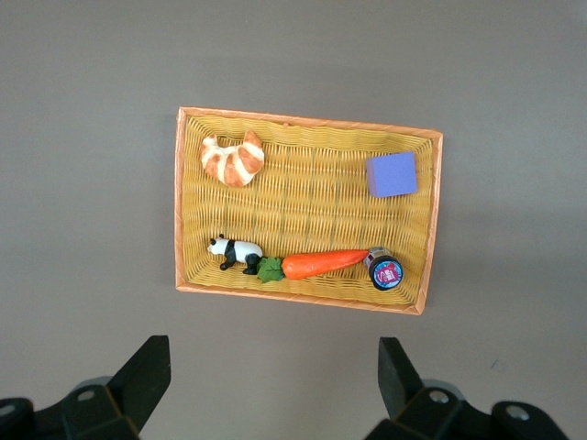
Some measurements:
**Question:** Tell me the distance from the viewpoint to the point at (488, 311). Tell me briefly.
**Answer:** Estimated at 24.4 inches.

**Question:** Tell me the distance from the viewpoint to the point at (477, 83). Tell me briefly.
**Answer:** It's about 22.3 inches away.

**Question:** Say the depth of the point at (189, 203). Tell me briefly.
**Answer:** It's about 22.4 inches away.

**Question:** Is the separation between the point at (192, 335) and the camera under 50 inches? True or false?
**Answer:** True.

